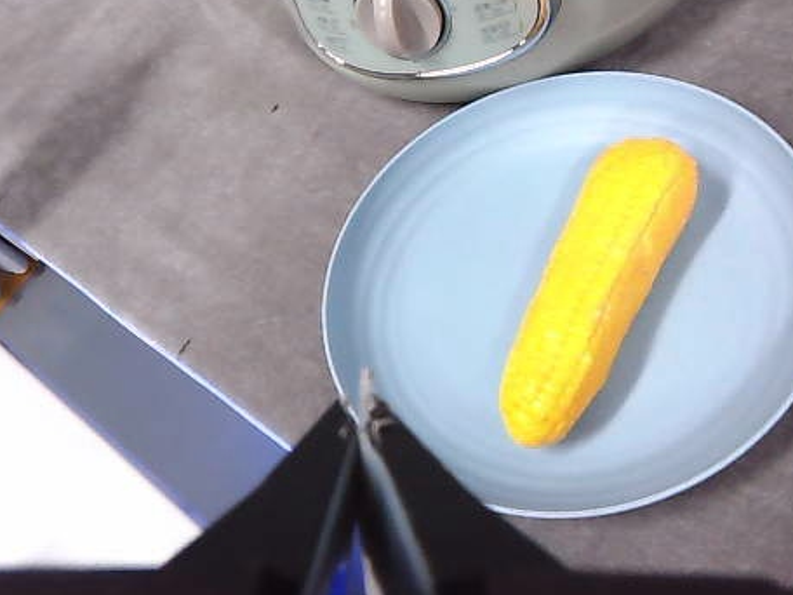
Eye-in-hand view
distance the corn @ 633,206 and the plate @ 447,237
9.3 centimetres.
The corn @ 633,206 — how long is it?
13.0 centimetres.
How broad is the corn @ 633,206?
3.7 centimetres.
